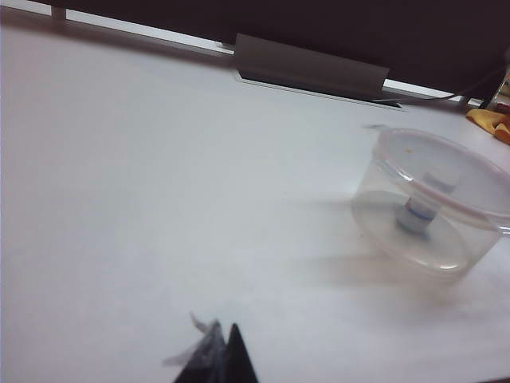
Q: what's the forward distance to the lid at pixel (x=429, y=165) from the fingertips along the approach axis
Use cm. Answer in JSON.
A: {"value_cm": 30.7}
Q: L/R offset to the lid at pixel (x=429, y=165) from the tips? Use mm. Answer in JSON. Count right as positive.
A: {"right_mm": 193}
